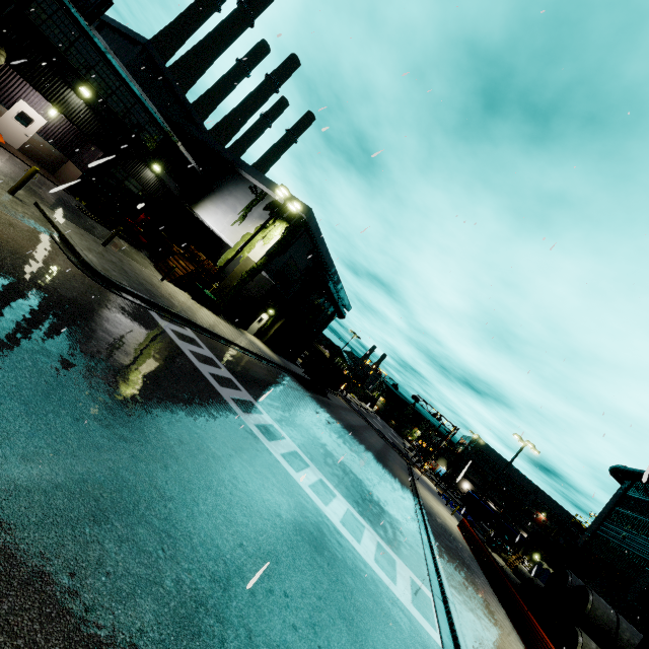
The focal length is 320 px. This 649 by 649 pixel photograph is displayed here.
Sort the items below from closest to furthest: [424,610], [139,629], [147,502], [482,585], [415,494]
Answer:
[139,629] → [147,502] → [424,610] → [482,585] → [415,494]

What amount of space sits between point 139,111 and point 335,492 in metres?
25.6

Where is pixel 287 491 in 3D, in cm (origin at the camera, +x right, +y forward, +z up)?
(-103, 907, -466)

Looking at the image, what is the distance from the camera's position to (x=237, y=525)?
6152 millimetres

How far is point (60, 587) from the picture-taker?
10.6 feet

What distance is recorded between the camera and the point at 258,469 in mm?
8836

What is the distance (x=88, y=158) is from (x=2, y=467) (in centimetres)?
2466

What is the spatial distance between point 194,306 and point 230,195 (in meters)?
11.9

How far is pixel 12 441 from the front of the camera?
414cm

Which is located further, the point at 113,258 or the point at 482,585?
the point at 482,585

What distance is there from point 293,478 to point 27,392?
7.37 m

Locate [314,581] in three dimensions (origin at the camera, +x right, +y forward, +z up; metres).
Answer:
(-0.19, 6.54, -5.18)

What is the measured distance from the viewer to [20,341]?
584 cm

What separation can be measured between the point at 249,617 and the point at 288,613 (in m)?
0.94

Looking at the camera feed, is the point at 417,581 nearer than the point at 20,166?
Yes

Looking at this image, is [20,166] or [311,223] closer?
[20,166]

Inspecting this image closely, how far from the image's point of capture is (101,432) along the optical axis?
18.0ft

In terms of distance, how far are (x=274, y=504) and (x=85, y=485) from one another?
15.0ft

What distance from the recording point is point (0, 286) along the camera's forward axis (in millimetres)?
6785

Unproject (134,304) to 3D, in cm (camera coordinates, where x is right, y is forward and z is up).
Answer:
(-738, 1259, 77)

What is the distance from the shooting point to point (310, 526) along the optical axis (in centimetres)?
836

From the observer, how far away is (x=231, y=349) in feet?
64.9

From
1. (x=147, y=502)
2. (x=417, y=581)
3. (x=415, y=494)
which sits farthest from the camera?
(x=415, y=494)
